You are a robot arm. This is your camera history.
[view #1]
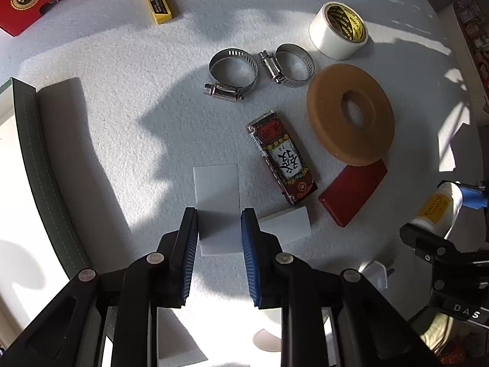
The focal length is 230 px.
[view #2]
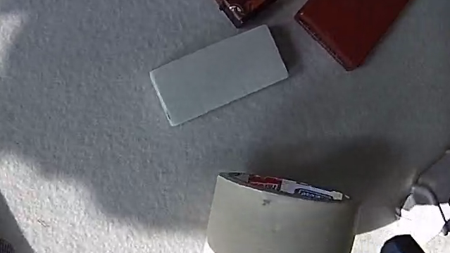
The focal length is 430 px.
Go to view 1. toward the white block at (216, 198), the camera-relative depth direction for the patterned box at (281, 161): closer
